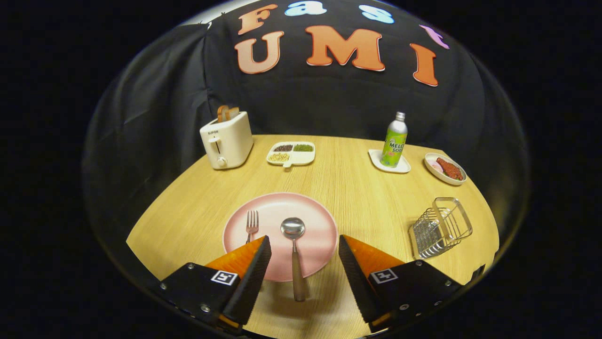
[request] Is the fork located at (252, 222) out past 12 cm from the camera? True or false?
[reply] true
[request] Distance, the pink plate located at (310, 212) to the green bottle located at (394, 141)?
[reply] approx. 32.5 cm
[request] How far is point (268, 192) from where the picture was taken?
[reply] approx. 36.2 cm
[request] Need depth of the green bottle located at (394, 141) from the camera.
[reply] approx. 38.1 cm
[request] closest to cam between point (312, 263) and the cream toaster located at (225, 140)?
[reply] point (312, 263)
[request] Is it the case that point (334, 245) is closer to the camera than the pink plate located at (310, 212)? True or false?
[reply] true
